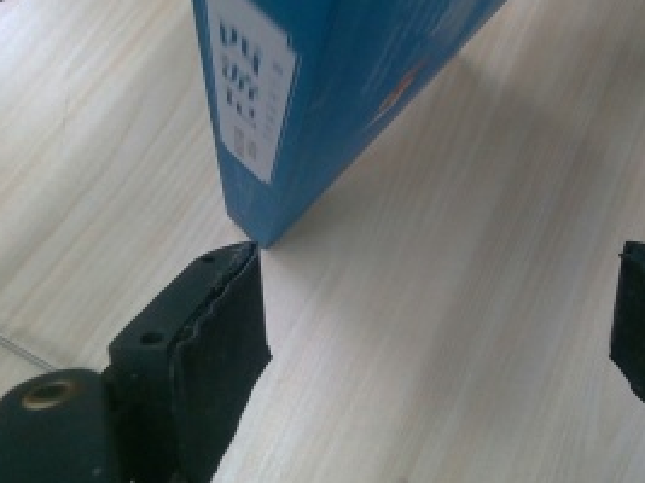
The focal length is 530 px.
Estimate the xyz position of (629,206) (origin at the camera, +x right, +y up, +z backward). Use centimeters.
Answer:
(17.2, 2.0, -27.4)

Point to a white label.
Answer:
[250, 85]

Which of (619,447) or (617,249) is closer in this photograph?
(619,447)

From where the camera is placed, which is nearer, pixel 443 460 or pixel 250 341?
pixel 250 341

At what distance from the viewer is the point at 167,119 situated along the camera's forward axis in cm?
31.2

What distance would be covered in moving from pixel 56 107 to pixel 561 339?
0.306 metres

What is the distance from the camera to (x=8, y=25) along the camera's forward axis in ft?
1.120

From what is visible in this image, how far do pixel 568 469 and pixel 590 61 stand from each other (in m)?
0.239

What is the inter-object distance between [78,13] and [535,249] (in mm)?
308

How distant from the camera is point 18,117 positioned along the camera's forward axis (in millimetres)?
318

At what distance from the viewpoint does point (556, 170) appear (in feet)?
0.934

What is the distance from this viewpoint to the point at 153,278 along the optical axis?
0.280m

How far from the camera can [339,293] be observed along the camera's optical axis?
0.887 ft

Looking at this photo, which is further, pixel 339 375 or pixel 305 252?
pixel 305 252

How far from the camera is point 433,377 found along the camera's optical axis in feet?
0.827

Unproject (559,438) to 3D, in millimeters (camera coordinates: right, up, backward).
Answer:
(113, -94, -237)

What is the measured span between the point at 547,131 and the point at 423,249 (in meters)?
0.106

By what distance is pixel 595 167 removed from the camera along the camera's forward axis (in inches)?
11.17
